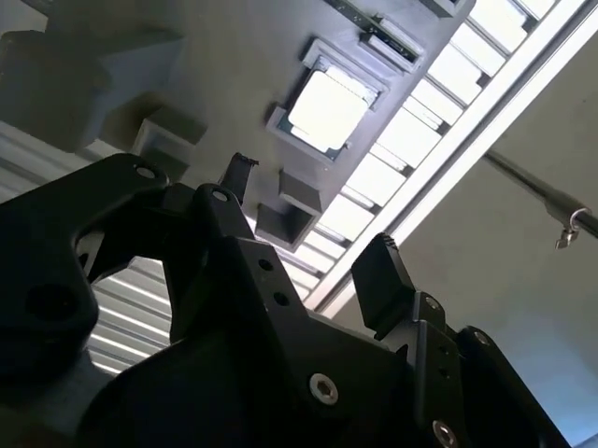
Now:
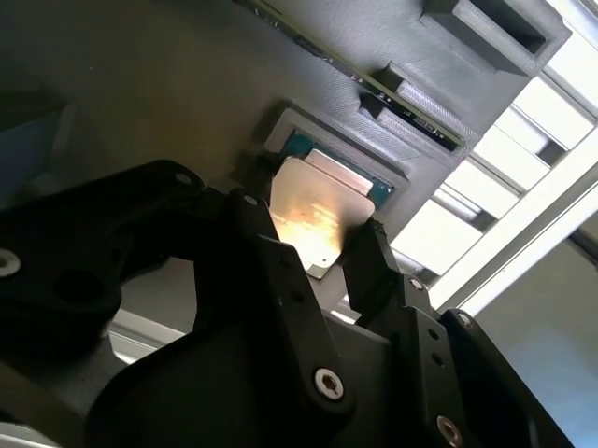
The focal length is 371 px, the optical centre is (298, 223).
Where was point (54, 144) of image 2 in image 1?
[171, 63]
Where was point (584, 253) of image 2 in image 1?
[539, 195]
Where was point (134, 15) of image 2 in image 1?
out of view
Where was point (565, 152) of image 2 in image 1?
[490, 77]
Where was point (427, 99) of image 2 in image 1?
[397, 30]
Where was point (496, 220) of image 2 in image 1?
[449, 127]
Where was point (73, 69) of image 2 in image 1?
[190, 14]
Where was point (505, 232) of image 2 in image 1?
[456, 135]
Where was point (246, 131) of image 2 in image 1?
[289, 56]
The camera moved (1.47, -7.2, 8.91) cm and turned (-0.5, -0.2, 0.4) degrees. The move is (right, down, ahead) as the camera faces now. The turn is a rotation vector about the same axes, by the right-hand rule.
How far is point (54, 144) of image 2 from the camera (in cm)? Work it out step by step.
Same point in image 1: (171, 63)
Lens distortion: small
Corrected for the turn = (171, 63) rotated by (0.5, 0.2, -0.4) degrees = (171, 60)
Disparity in x = 171 - 54 = 117 px
Pixels from centre = 171 - 298 = -127 px
Depth = (focal length * move right - pixels from centre * move ahead) / disparity = (371 * 1.47 - (-127) * 8.91) / 117 = (545.37 - (-1131.57)) / 117 = 1676.94 / 117 = 14.3 cm
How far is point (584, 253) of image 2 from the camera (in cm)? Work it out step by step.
Same point in image 1: (539, 195)
Lens distortion: small
Corrected for the turn = (539, 195) rotated by (0.5, 0.2, -0.4) degrees = (541, 190)
Disparity in y = 190 - 253 = -63 px
Pixels from centre = 190 - 223 = -33 px
Depth = (focal length * move down - pixels from centre * move ahead) / disparity = (371 * (-7.2) - (-33) * 8.91) / (-63) = (-2671.2 - (-294.03)) / (-63) = -2377.17 / (-63) = 37.7 cm
